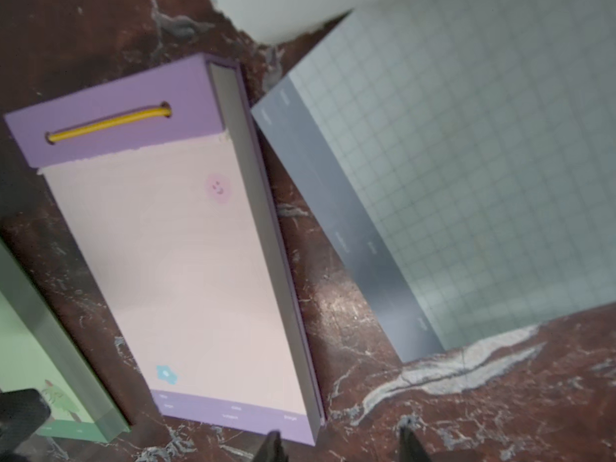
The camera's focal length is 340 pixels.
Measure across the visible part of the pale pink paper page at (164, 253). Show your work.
Physical size ~ 10.5 cm
Endpoints: (135, 150), (204, 396)
Size in pixels = sqrt((204 - 135)**2 + (396 - 150)**2) = 255 px
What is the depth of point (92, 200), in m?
0.13
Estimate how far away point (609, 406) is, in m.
0.11
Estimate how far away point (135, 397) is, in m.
0.21
